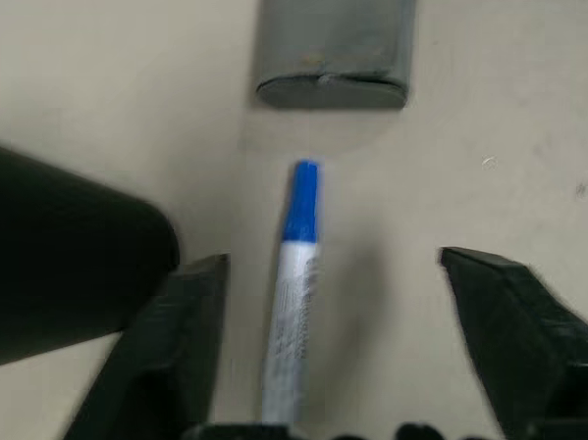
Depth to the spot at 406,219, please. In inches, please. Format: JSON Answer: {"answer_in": 5.6}
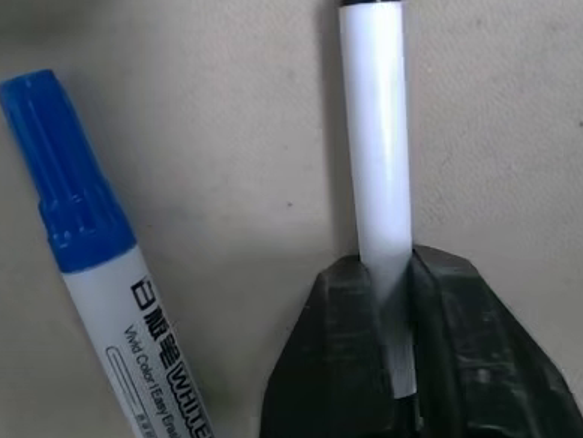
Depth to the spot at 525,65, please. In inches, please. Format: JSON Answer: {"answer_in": 3.6}
